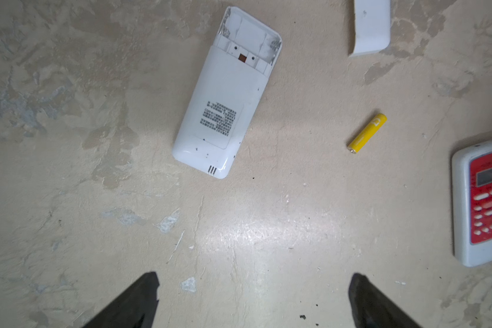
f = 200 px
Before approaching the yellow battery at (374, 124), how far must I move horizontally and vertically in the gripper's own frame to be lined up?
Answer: 12.2 centimeters to the right, 3.9 centimeters up
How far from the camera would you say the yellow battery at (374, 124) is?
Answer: roughly 19.2 centimeters
